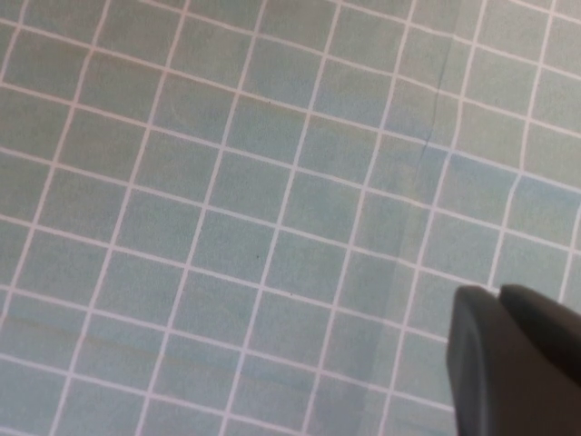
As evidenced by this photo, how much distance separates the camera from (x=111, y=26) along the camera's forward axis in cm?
38.3

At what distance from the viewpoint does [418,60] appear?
39.6 cm

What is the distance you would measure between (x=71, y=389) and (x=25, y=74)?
0.21 metres

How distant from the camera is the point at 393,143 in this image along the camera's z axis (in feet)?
1.26

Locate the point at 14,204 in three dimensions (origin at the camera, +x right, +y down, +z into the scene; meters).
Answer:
(-0.178, -0.016, 0.359)

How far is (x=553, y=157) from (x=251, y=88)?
21.8 centimetres

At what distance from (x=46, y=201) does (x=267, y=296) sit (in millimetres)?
156

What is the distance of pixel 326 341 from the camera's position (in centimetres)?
36.1

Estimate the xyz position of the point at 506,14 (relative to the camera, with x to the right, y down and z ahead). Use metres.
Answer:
(0.158, -0.157, 0.405)

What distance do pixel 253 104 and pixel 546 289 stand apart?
237mm

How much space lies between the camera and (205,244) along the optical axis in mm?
365

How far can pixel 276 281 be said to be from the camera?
1.198ft

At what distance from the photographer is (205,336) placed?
13.98 inches

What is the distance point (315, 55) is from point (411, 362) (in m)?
0.22

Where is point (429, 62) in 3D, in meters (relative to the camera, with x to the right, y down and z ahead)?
(0.101, -0.120, 0.396)

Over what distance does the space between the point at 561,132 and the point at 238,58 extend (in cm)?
23.5

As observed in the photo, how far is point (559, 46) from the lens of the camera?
0.41m

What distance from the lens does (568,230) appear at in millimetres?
386
